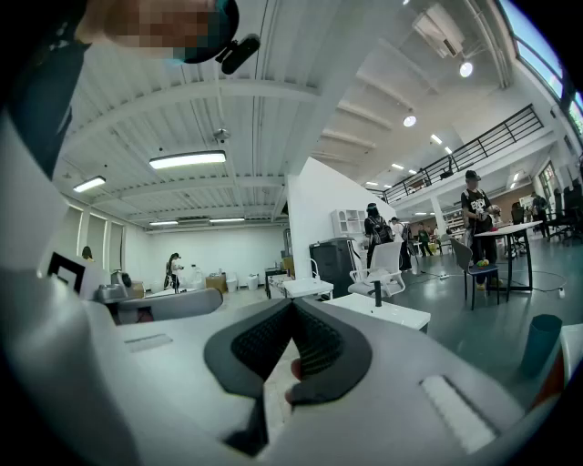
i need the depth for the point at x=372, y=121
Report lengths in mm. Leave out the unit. 4363
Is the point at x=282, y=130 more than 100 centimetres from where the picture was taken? Yes
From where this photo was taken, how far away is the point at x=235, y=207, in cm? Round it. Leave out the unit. 415
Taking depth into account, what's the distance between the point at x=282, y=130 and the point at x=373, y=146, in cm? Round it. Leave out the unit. 642
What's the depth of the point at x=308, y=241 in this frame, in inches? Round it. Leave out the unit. 90
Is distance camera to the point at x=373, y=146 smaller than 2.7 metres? No
